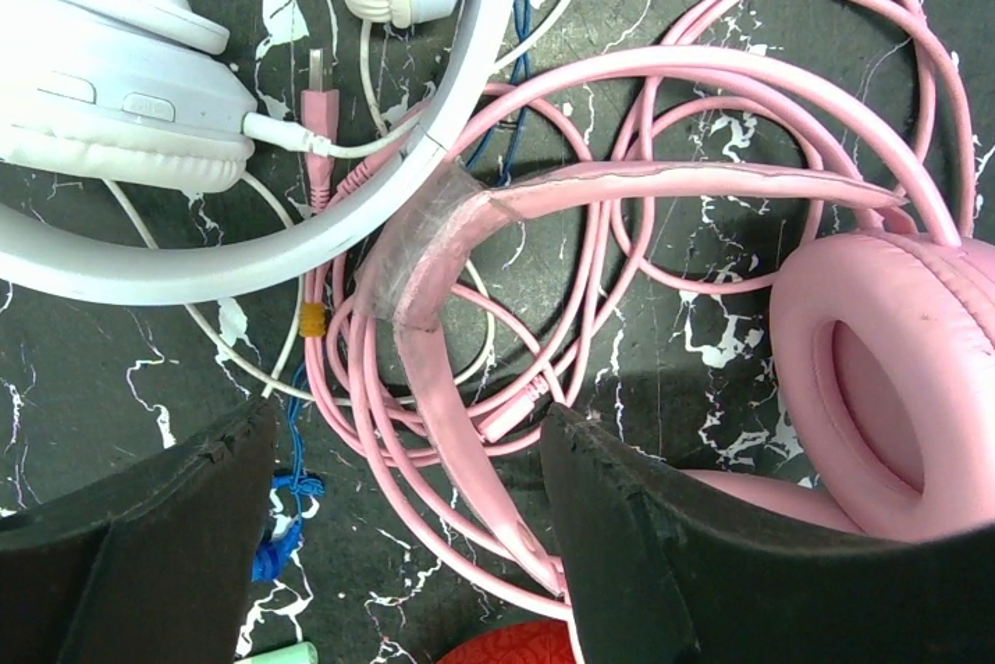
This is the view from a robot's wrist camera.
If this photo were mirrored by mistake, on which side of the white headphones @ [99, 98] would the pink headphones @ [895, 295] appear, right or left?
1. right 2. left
2
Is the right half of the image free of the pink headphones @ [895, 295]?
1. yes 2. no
2
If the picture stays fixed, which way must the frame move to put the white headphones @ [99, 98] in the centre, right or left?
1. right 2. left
2
